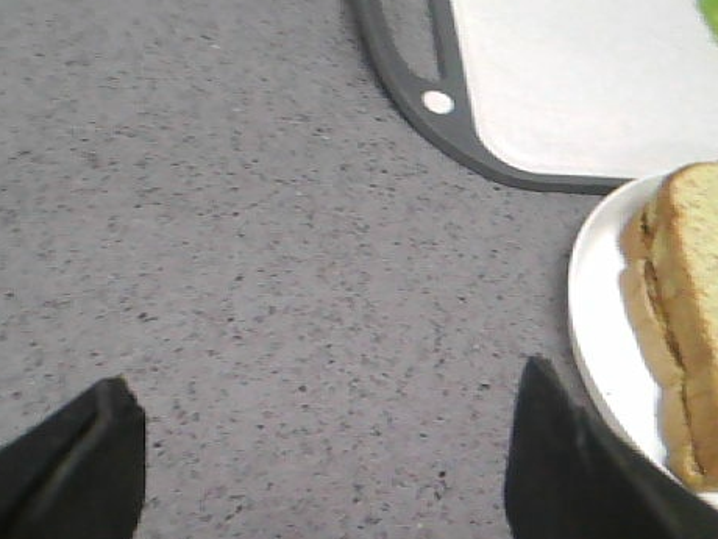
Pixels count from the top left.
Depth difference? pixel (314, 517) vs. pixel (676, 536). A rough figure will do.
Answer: 19 cm
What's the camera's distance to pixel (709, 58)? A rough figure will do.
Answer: 45 cm
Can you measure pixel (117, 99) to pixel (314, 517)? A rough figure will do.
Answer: 21 cm
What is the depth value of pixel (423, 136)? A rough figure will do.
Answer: 38 cm
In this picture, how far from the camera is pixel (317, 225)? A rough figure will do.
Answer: 34 cm
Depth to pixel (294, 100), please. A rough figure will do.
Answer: 38 cm
